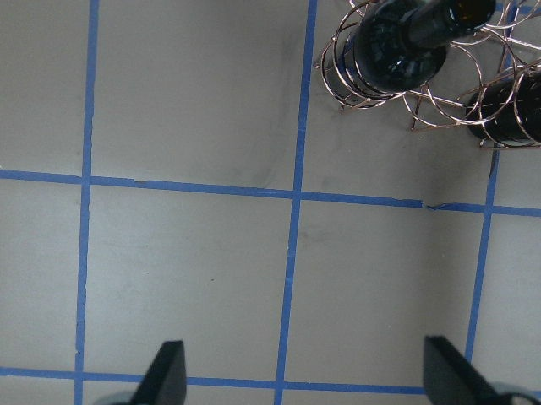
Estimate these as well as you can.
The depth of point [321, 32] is 44.6 cm.
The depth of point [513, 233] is 48.3 cm.
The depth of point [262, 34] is 44.3 cm.
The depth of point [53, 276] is 45.7 cm.
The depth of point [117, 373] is 47.3 cm.
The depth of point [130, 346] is 47.1 cm.
